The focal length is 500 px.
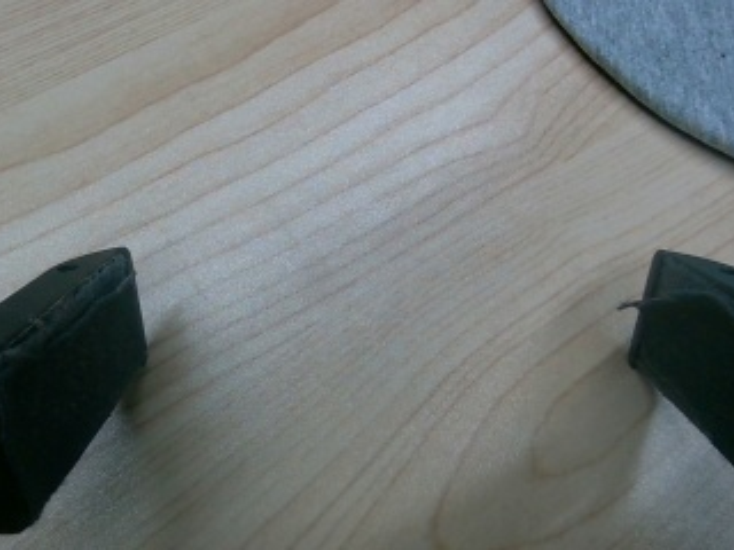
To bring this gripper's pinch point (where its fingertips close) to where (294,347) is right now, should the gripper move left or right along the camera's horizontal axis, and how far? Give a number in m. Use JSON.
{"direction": "left", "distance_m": 0.020}

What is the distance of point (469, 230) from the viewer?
0.353ft

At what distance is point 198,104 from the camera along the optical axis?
0.386ft

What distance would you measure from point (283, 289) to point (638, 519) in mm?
76

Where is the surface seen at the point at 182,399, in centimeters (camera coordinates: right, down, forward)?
(-3.4, 2.3, 9.1)

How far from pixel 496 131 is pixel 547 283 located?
0.039m

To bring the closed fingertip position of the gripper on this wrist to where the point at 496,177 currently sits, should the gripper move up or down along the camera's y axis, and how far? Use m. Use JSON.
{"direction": "up", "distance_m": 0.024}

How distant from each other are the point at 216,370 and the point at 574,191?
0.281ft

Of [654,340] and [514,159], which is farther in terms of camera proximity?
[514,159]

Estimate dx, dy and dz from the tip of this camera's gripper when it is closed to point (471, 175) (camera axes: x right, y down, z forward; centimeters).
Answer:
(1.8, -2.4, 0.1)

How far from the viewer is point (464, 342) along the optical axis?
0.098 m

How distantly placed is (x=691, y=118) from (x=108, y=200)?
0.135 metres

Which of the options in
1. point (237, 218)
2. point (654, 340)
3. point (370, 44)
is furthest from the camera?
point (370, 44)

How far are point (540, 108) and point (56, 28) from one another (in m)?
0.124

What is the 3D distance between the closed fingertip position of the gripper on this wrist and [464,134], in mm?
39

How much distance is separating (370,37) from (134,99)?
0.061m

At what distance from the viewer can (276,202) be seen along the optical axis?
0.108 meters

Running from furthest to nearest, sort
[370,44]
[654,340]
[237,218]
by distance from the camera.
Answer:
[370,44] > [237,218] > [654,340]

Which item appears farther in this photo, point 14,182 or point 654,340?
point 14,182

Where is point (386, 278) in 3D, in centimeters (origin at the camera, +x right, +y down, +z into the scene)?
(0.4, 0.1, 10.3)

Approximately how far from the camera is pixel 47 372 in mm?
59

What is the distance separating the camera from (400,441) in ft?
0.297

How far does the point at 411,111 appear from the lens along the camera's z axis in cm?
11.9

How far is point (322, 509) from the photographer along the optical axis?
0.281ft

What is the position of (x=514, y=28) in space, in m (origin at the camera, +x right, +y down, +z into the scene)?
(0.039, -0.065, 0.131)

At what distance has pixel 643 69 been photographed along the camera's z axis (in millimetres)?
124

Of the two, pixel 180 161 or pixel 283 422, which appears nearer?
pixel 283 422
